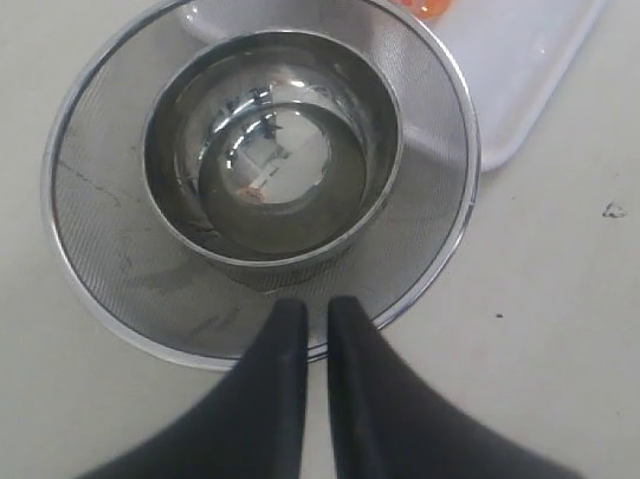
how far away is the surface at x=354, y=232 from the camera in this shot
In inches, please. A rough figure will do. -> 12 inches
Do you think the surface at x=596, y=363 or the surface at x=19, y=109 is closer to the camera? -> the surface at x=596, y=363
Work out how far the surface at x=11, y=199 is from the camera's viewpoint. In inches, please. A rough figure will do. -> 15 inches
